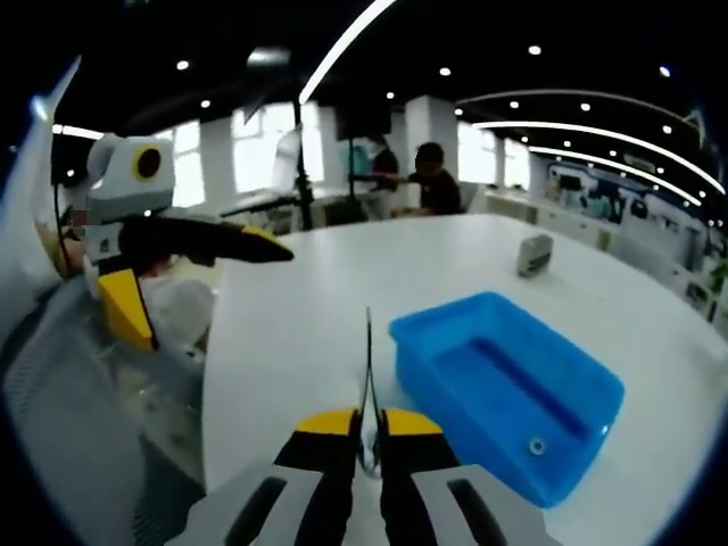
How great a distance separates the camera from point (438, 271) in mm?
405

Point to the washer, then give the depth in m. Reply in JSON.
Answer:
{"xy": [535, 447], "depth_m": 0.114}

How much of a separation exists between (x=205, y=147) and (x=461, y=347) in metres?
4.470

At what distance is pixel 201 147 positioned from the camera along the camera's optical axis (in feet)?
8.975

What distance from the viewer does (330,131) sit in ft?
11.481

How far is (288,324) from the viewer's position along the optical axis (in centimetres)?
27.4

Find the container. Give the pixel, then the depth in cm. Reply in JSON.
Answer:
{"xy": [512, 381], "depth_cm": 17.7}

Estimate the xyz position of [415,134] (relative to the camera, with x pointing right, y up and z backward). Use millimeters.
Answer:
(793, 2577, -3322)

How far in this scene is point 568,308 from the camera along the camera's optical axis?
0.277m

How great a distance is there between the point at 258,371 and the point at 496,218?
1050 millimetres

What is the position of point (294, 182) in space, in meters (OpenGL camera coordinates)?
(-0.228, 0.335, -0.669)

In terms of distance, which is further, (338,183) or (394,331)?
(338,183)

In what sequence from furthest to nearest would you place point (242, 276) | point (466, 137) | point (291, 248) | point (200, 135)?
point (466, 137), point (200, 135), point (291, 248), point (242, 276)

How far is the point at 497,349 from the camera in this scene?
0.210 metres

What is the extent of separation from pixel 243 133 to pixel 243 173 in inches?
28.26

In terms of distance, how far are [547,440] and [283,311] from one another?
1.049 feet

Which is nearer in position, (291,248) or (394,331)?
(394,331)

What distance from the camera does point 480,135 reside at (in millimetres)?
4073

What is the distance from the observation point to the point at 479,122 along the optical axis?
149.47 inches
